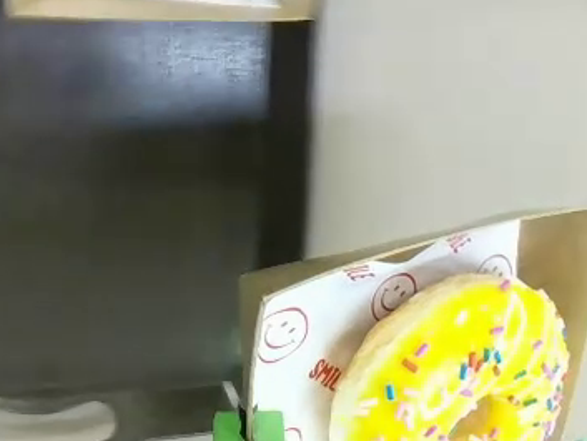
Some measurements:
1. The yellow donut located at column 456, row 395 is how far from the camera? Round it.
17 cm
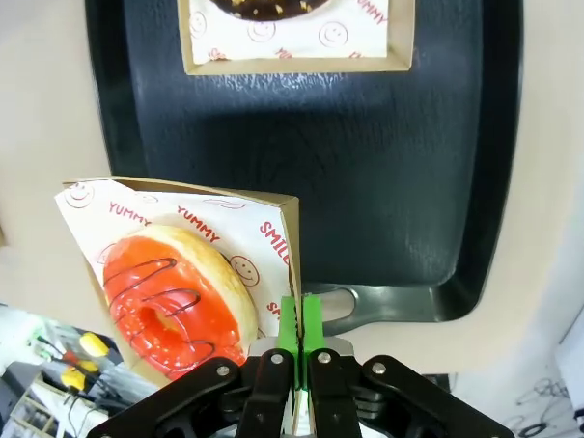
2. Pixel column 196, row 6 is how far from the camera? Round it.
18 cm
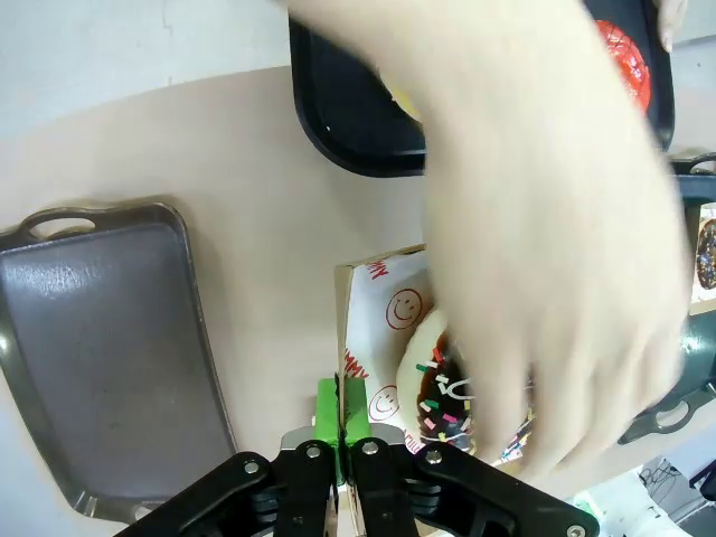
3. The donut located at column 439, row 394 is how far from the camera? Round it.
14 cm
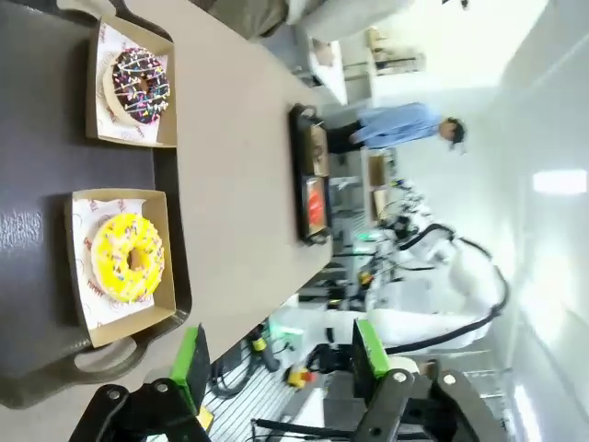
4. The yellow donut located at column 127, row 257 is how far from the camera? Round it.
31 cm
